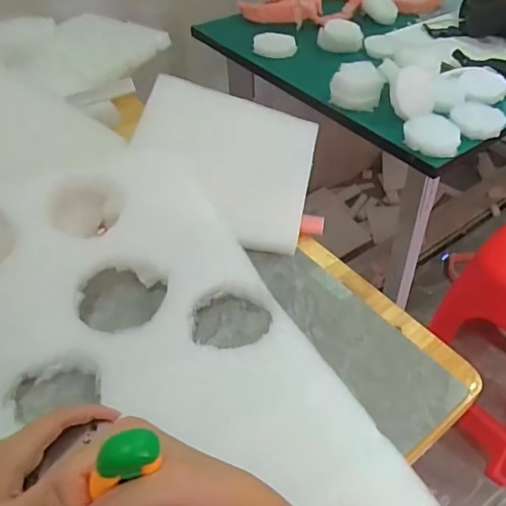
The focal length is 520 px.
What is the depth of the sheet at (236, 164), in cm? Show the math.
Edge pixels: (133, 136), (306, 194)
True size: about 21.8 cm
Size in pixels = sqrt((306 - 133)^2 + (194 - 136)^2) = 182 px
Distance from the camera = focal length * true size / size in pixels = 520 * 21.8 / 182 = 62.3 cm
